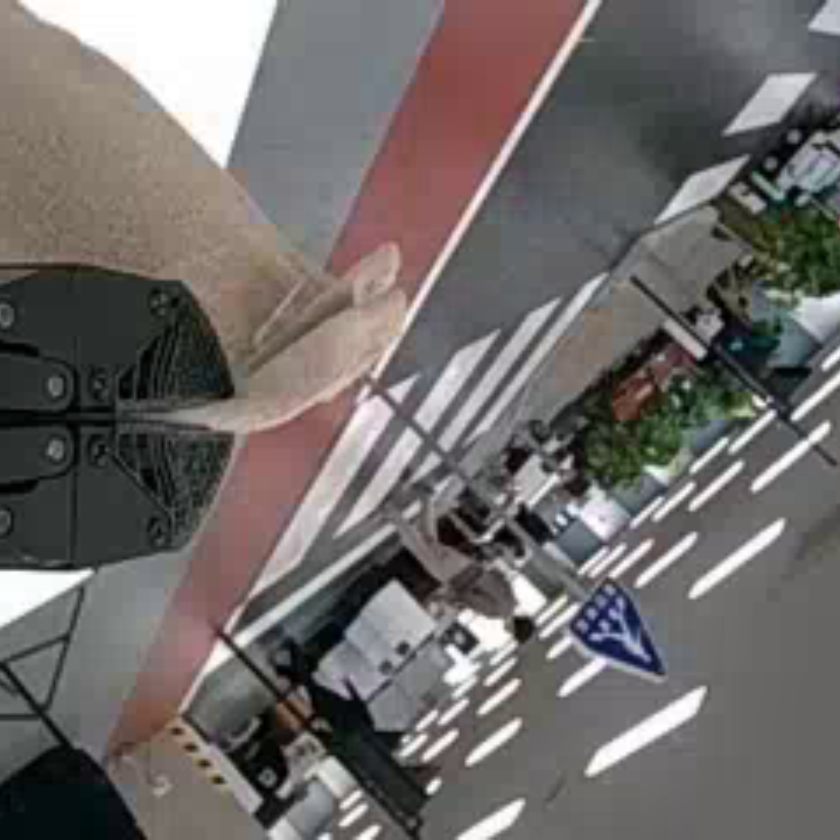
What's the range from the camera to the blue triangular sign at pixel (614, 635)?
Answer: approximately 342 cm
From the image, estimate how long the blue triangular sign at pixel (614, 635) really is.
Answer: approximately 43 cm
